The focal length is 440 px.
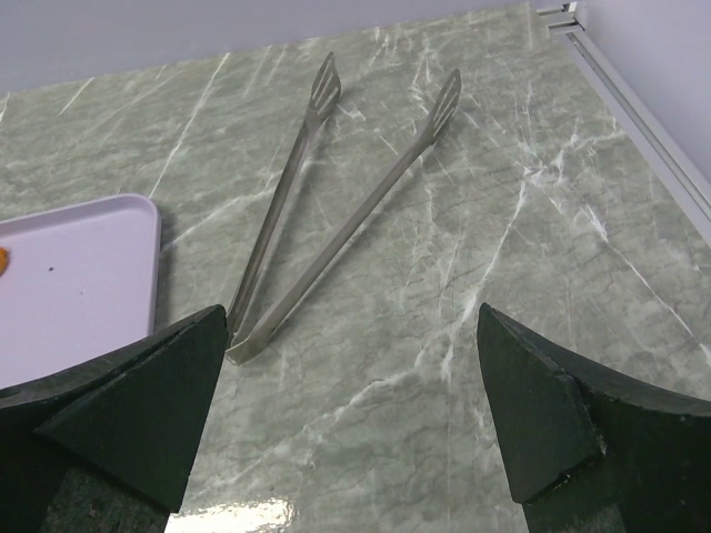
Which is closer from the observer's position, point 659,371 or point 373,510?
point 373,510

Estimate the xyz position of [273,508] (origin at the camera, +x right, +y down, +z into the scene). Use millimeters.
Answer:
(-44, 121, 215)

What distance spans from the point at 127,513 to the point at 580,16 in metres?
0.560

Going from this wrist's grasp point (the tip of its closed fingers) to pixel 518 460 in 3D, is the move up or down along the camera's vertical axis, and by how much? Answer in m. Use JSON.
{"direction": "down", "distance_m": 0.031}

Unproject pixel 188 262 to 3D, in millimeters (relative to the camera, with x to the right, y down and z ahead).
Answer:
(-124, -1, 309)

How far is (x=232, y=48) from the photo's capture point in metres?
0.464

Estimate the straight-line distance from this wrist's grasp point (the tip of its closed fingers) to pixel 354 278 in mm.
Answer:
138

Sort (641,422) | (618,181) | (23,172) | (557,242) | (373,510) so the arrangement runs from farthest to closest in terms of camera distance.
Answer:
(23,172) > (618,181) > (557,242) > (373,510) > (641,422)

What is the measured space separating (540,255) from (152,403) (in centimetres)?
24.7

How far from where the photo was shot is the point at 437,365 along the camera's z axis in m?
0.247

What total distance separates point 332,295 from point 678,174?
266mm

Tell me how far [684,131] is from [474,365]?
0.915 ft

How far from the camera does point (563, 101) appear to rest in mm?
364

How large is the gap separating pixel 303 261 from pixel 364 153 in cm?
11.1

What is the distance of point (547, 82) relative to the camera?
38.1cm

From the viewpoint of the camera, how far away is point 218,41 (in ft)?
1.502

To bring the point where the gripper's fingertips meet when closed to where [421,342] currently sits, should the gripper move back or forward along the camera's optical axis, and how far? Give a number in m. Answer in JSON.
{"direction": "forward", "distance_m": 0.107}

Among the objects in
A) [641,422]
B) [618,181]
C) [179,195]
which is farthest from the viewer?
[179,195]

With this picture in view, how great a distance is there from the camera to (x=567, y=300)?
26.2 cm

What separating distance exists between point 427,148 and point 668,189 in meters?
0.174

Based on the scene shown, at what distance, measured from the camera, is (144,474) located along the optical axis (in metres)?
0.098

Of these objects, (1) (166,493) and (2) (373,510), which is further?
(2) (373,510)

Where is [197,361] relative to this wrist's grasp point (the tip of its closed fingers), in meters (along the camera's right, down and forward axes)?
(-0.043, 0.010, -0.022)

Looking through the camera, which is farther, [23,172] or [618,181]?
[23,172]

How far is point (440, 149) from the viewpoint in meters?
0.347

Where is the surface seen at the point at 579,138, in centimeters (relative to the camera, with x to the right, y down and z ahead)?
(16.8, -9.8, 33.8)

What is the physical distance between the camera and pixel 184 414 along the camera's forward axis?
11.8 cm
